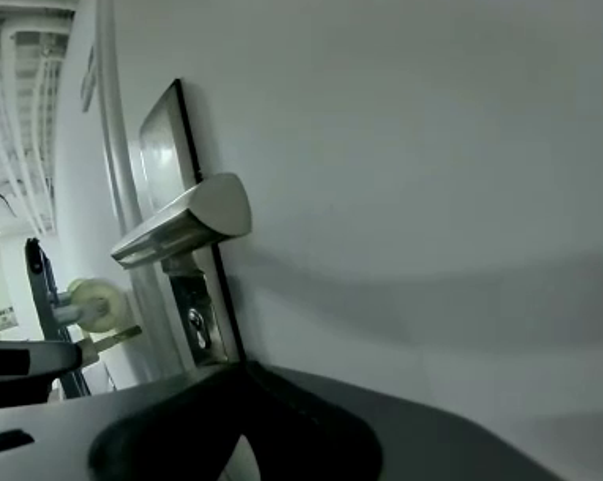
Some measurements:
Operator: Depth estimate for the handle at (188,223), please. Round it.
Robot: about 7 cm
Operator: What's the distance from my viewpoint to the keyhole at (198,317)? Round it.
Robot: about 18 cm
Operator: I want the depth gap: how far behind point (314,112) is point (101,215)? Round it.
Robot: about 32 cm
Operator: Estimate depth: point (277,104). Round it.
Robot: about 11 cm
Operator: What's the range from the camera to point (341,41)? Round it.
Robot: about 9 cm
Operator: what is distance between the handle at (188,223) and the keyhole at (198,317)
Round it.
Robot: about 14 cm
